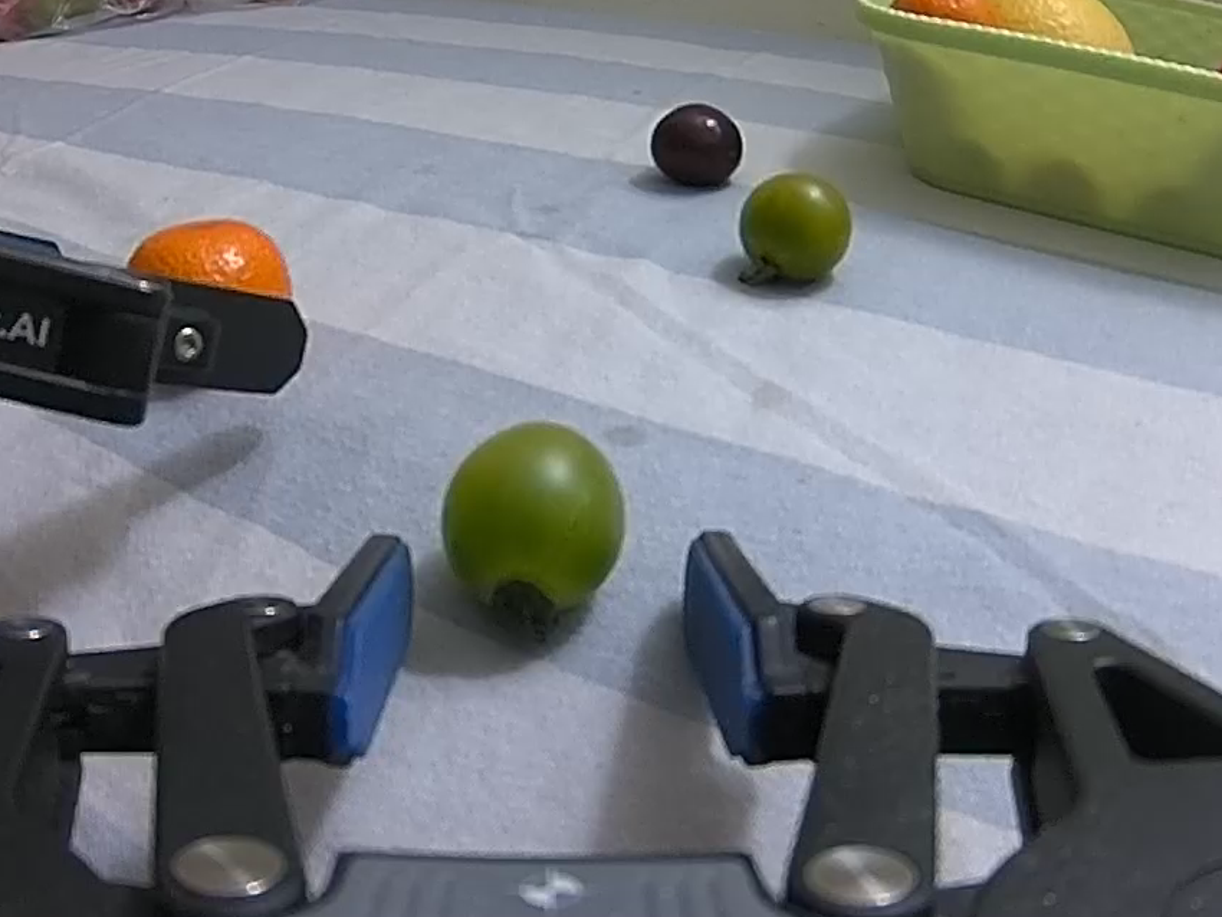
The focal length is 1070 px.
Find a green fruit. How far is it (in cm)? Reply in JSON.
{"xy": [532, 516], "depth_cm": 14.0}
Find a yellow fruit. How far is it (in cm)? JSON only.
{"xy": [1051, 5], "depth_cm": 29.5}
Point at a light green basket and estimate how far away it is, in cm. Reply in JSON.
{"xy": [1162, 147], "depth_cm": 25.2}
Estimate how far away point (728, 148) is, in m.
0.304
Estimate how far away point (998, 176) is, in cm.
29.1
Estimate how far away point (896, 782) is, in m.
0.066
